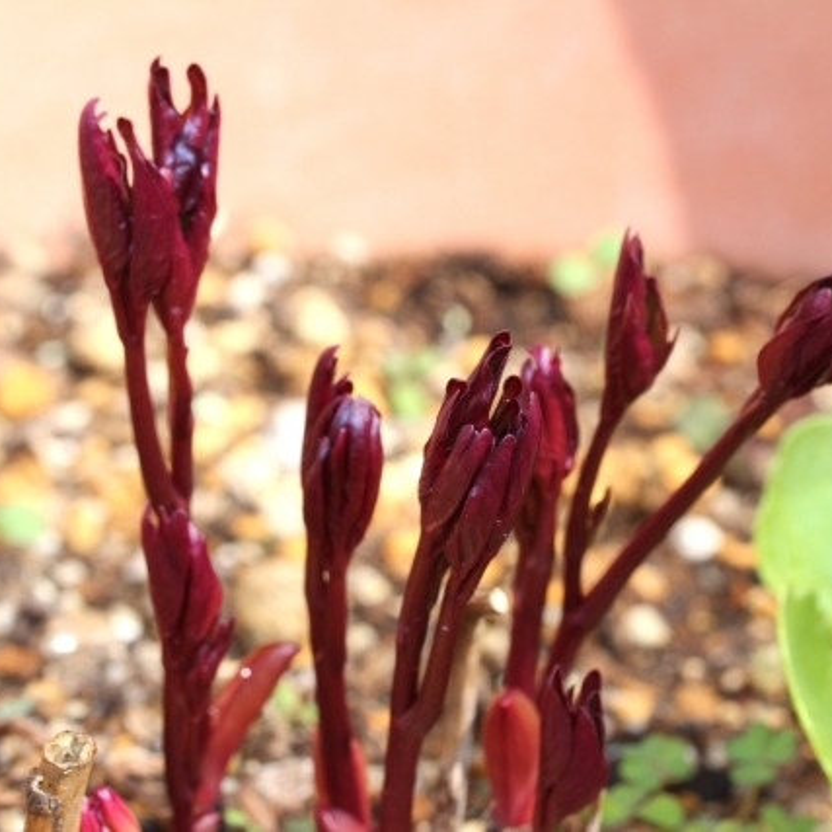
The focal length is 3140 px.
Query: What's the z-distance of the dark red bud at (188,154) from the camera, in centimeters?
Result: 32.6 cm
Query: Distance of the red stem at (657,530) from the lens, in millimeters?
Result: 334 mm
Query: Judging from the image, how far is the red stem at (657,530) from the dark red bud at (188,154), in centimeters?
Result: 6.3 cm
